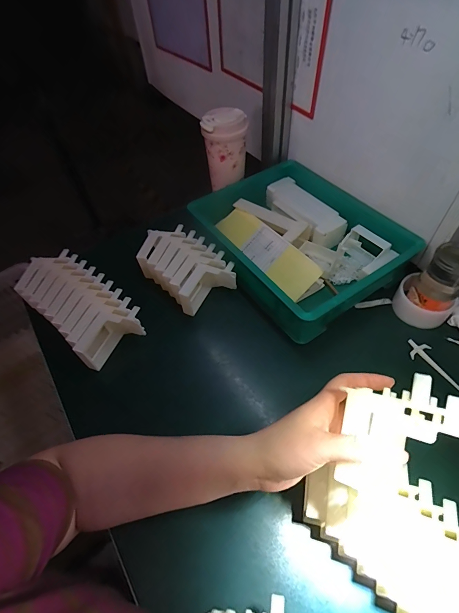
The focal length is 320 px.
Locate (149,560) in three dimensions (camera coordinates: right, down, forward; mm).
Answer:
(-88, 277, 353)

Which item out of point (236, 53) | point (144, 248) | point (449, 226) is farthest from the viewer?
point (236, 53)

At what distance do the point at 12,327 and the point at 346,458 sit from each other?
3.508 feet

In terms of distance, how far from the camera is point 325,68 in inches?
21.79

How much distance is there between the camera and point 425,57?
42.2cm

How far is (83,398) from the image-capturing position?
0.478 meters

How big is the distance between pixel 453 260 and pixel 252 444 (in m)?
0.378

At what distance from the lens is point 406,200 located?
528 mm

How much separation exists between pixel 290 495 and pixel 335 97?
62.4 cm

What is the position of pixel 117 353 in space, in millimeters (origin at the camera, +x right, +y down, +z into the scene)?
(-185, 78, 534)

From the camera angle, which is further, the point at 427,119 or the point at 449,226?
the point at 449,226

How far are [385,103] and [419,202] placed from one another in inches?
6.24

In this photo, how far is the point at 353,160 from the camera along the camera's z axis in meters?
0.581

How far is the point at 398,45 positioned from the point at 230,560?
679mm

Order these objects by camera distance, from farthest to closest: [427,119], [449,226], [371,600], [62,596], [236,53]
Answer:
[236,53] → [449,226] → [427,119] → [371,600] → [62,596]

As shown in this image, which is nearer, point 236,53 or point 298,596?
point 298,596

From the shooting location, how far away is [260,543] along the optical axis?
1.204 ft

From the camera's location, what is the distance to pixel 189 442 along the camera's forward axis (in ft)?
1.015

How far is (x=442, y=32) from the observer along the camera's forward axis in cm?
39.8

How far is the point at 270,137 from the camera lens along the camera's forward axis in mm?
691

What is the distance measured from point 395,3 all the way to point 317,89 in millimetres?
173

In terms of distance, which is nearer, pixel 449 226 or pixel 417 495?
pixel 417 495

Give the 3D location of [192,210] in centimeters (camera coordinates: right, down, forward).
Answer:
(-7.1, -18.5, 62.9)
